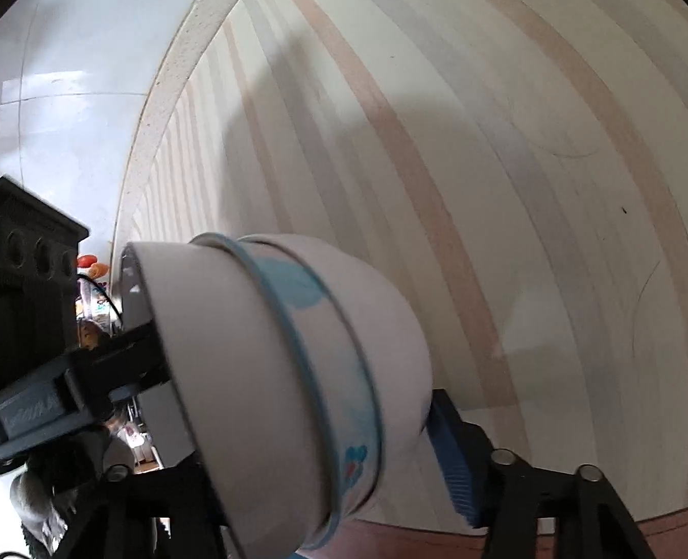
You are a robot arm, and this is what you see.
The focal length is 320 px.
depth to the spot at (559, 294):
88 millimetres.
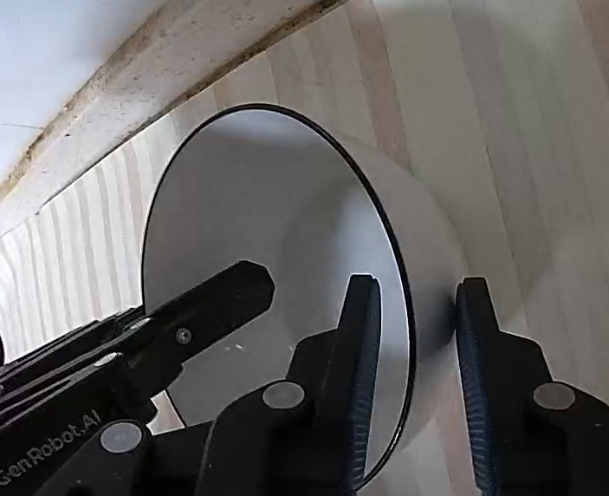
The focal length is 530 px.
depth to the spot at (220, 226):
196 millimetres.
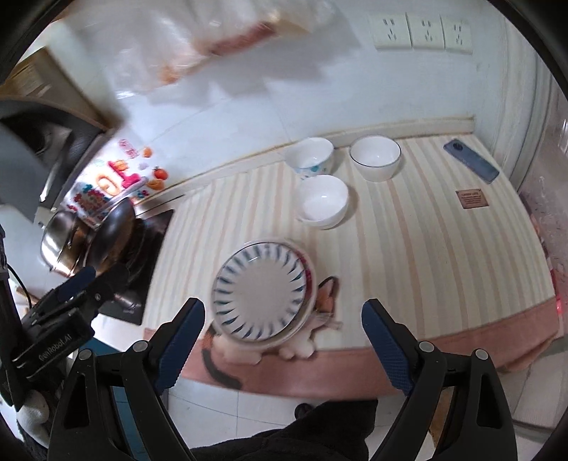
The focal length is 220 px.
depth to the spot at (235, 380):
318 millimetres.
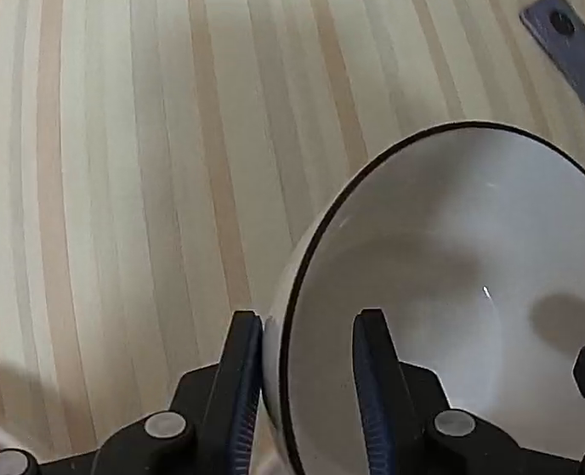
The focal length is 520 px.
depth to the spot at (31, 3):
265 millimetres.
